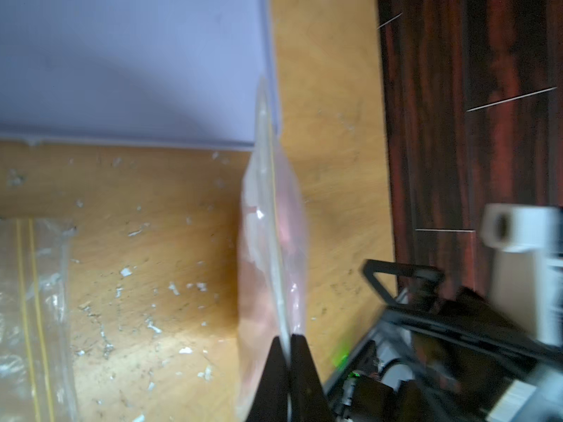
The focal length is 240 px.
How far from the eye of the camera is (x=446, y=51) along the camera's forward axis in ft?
1.560

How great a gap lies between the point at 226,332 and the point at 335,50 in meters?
0.414

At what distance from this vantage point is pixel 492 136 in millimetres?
445

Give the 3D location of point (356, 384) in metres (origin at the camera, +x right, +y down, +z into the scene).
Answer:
(0.118, 0.255, 0.367)

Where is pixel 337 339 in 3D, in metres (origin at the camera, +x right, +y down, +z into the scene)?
(0.091, 0.194, 0.378)

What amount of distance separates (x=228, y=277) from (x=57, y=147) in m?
0.158

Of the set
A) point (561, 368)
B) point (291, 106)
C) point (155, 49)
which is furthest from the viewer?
point (291, 106)

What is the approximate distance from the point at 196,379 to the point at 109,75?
0.238 m

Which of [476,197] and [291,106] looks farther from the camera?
[476,197]

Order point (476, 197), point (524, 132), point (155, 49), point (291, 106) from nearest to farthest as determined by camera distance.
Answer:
point (155, 49) < point (291, 106) < point (524, 132) < point (476, 197)

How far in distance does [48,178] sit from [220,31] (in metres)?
0.185

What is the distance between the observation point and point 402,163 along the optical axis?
0.562 m

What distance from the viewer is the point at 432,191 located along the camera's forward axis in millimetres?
528

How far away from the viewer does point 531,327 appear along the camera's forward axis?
0.154 metres

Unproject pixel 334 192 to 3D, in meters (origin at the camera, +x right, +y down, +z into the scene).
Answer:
(0.086, -0.028, 0.378)

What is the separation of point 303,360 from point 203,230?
164 millimetres

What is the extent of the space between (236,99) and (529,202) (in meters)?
0.536

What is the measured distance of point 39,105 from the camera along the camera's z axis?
143mm

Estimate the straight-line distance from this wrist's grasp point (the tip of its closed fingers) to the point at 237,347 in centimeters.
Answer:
17.4

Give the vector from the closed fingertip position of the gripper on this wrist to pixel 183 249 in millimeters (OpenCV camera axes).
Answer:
(-86, -20, 110)

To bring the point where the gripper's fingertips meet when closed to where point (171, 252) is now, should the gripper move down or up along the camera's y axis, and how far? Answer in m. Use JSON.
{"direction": "up", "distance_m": 0.019}

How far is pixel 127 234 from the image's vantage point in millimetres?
176

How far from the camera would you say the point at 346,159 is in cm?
40.7

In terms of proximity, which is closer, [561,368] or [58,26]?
[561,368]

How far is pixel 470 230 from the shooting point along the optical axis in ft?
1.613

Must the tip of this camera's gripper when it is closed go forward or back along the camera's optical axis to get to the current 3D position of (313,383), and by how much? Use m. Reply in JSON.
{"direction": "back", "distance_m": 0.027}

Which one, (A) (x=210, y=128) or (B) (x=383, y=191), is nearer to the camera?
(A) (x=210, y=128)
